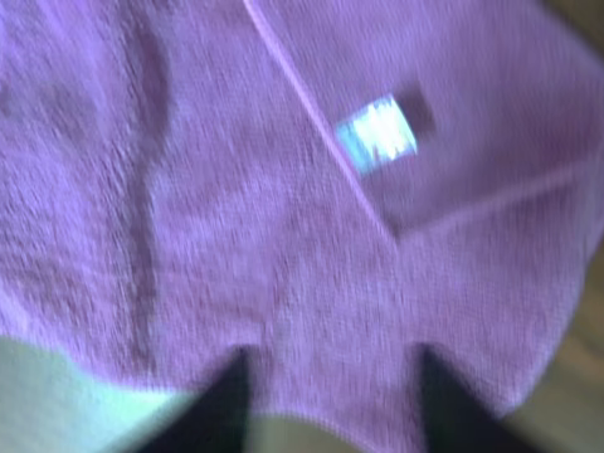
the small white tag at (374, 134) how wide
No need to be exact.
About 1 in

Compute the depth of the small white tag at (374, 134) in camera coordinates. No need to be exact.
About 7 in

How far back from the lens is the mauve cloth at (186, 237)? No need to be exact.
About 8 in

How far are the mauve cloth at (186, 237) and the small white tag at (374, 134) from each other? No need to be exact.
About 4 in

